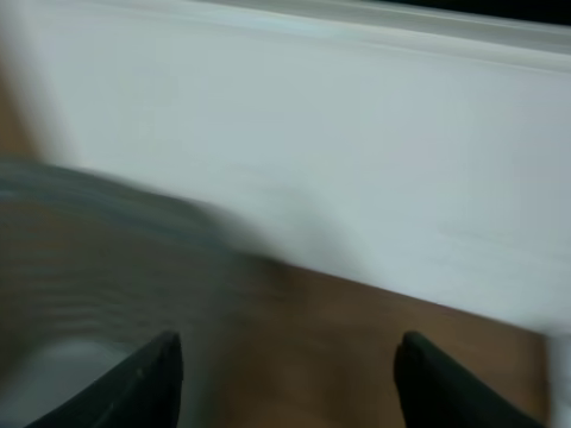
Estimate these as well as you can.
Taken left-right from the claw, the grey basket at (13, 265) is located 28.5cm to the left.
For the fingertips to be even with the grey basket, the arm must advance 26.3cm.
